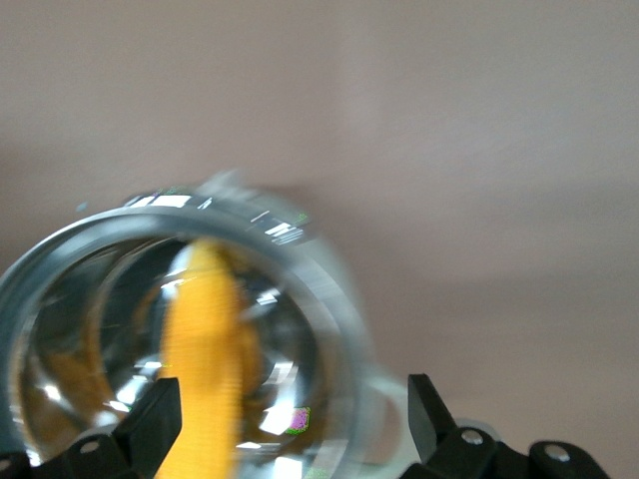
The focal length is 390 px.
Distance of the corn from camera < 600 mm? Yes.
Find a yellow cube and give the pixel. Not in the image.
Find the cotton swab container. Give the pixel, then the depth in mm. Not found.
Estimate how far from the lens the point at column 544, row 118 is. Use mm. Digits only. 329
